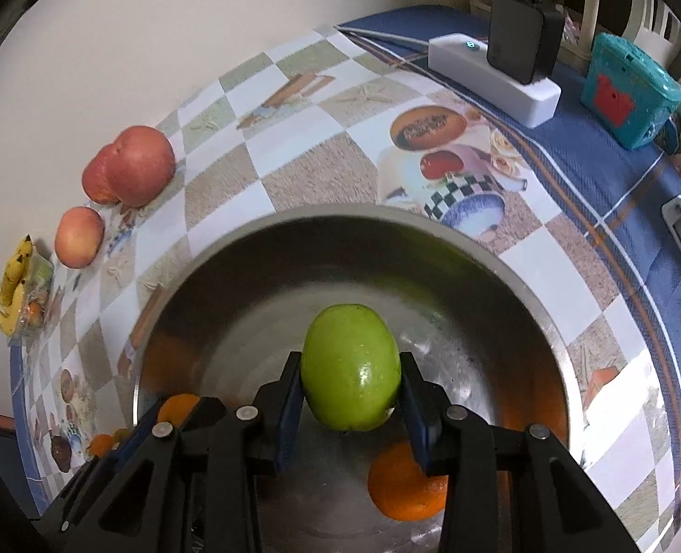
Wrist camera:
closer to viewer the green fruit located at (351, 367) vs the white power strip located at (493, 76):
green fruit
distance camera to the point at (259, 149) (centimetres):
19
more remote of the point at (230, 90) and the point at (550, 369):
point at (230, 90)
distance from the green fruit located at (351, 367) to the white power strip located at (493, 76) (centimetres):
22
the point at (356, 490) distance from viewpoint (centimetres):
11
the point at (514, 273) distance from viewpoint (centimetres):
10
